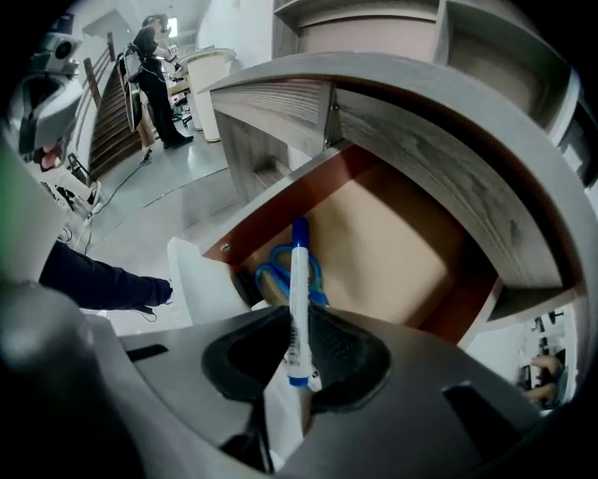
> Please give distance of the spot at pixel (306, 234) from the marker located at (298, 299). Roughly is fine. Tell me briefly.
roughly 0.06m
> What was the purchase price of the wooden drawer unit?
The photo cannot show this.
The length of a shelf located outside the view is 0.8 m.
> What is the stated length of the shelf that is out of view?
0.8 m.
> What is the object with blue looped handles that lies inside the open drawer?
It is a pair of scissors.
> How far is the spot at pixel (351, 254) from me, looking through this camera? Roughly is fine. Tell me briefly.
0.13m or so.
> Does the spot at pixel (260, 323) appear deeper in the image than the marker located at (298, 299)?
no
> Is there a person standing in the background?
Yes, a person in dark clothing is standing in the background.
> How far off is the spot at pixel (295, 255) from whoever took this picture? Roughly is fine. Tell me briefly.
0.12m.
